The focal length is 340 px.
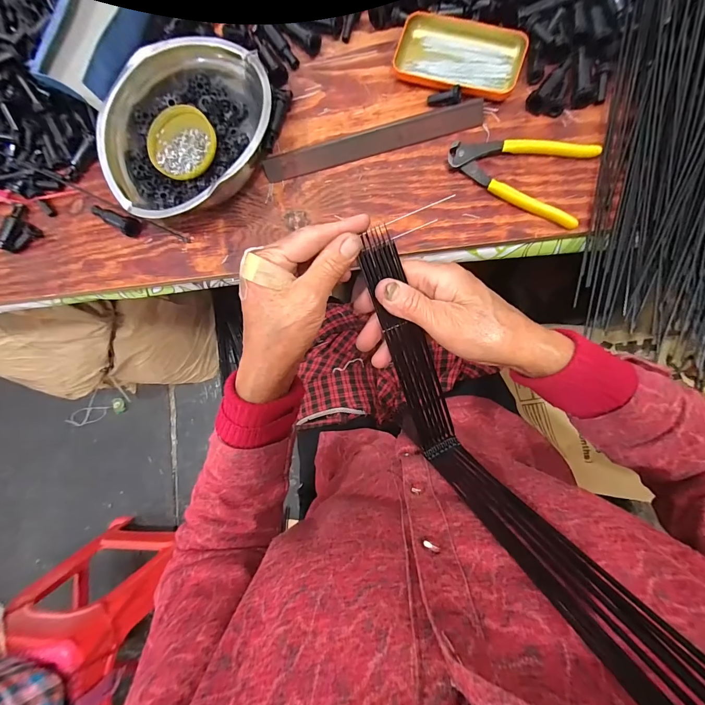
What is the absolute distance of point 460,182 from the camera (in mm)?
407

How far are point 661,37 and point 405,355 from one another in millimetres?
454

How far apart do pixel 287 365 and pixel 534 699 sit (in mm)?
208

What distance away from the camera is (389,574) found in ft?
0.63

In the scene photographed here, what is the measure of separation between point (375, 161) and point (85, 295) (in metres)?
0.44

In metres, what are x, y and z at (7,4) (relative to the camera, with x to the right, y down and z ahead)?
(-0.442, -0.446, 0.434)

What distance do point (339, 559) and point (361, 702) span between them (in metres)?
0.07

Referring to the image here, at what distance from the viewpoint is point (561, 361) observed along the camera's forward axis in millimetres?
239

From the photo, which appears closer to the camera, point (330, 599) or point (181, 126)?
point (330, 599)

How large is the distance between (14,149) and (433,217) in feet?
1.90

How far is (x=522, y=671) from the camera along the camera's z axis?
137 millimetres

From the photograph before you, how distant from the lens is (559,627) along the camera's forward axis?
147mm

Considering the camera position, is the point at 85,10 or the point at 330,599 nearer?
the point at 330,599

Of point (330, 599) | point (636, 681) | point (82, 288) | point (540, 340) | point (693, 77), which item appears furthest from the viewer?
point (82, 288)

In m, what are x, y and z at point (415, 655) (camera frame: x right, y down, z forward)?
(0.027, 0.131, 0.147)

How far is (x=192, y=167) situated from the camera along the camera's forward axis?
1.350 ft

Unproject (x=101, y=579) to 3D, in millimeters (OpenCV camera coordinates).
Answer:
(-923, 834, 1247)

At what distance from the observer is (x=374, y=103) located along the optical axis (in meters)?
0.43

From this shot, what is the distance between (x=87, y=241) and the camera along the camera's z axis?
46.1 cm

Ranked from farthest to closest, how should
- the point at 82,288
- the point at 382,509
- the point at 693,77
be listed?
the point at 82,288
the point at 693,77
the point at 382,509

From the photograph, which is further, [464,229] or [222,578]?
[464,229]

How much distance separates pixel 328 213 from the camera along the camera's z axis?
0.42m

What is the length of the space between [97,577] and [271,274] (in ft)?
5.21
